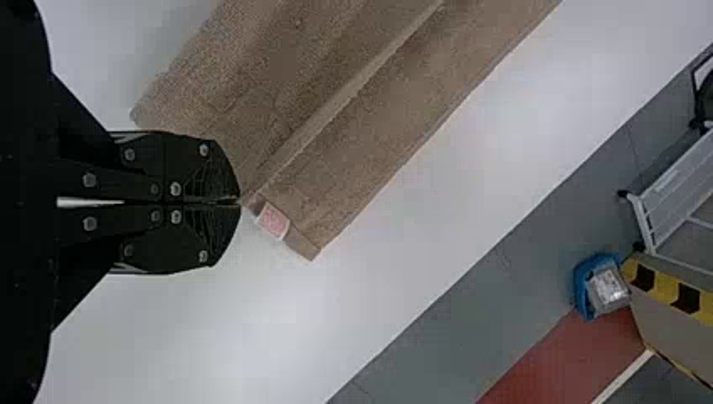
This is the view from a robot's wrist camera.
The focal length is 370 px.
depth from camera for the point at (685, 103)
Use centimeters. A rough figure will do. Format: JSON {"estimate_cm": 173}
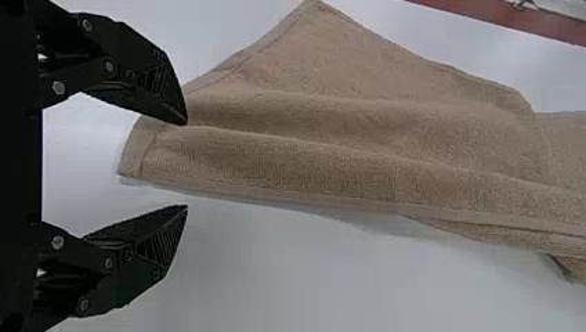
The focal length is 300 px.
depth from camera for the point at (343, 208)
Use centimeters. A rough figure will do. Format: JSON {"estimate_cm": 24}
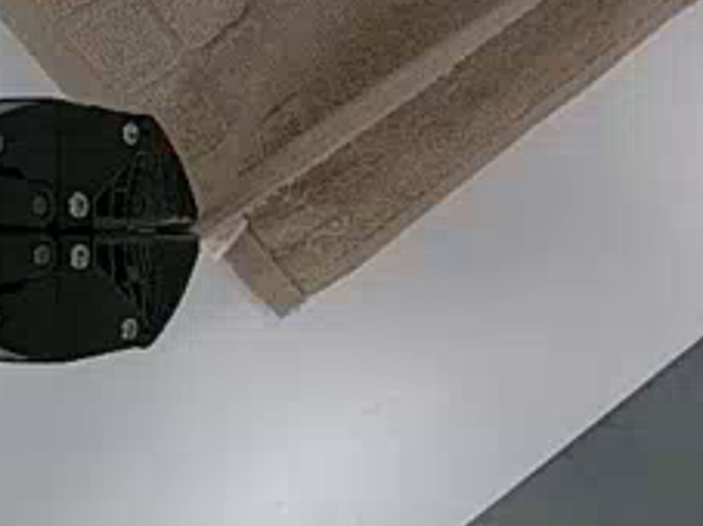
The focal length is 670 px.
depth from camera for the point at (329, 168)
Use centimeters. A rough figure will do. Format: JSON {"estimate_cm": 28}
